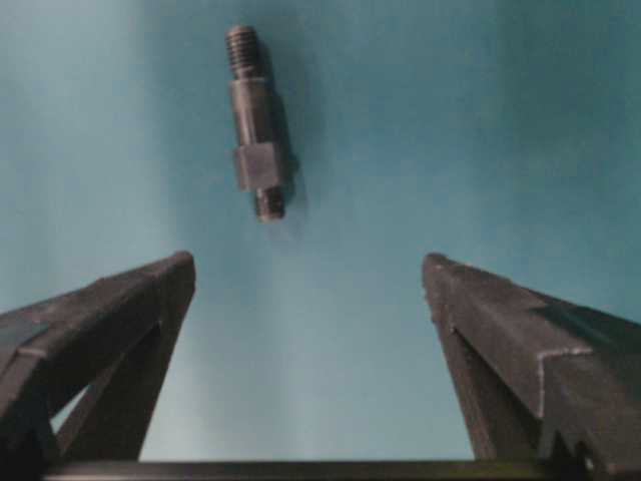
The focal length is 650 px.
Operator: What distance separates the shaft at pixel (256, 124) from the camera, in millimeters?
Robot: 220
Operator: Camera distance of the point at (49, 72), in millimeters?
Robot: 230
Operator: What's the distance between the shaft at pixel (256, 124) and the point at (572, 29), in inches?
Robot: 4.5
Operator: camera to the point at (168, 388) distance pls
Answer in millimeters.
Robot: 252
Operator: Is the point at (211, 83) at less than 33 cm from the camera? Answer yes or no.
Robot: yes
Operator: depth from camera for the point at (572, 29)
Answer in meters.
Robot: 0.227
